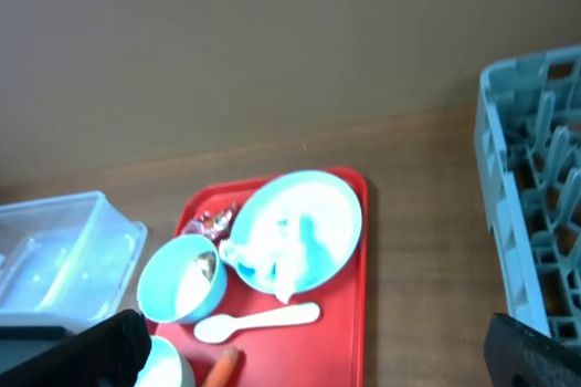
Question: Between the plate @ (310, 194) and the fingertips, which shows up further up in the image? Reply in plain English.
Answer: In the image, the plate @ (310, 194) appears further up.

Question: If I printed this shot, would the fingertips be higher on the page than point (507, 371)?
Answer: Yes.

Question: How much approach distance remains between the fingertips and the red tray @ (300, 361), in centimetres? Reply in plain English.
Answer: To be level with the red tray @ (300, 361), the gripper must still advance 20.9 cm.

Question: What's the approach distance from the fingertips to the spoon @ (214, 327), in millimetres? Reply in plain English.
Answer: Ignoring sideways offset, the spoon @ (214, 327) is ahead of the fingertips along the tool axis by 258 mm.

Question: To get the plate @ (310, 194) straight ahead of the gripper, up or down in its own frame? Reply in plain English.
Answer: In the tool frame, pointing straight at the plate @ (310, 194) requires the gripper to move down.

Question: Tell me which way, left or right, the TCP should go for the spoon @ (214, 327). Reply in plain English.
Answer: Relative to my fingers, the spoon @ (214, 327) is on my left.

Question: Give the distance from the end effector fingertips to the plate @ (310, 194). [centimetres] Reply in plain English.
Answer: From the fingertips, the distance to the plate @ (310, 194) comes to 41.7 cm.

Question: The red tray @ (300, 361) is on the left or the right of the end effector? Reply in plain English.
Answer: Measured against the claw, the red tray @ (300, 361) lies left.

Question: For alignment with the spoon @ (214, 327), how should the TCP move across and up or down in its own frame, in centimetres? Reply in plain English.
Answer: To line the gripper up with the spoon @ (214, 327) in its own frame, it should move 12.2 cm to the left and 25.4 cm down.

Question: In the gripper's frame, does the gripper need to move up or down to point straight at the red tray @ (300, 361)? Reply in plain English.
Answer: To aim directly at the red tray @ (300, 361), the end effector must shift, in its own frame, down.

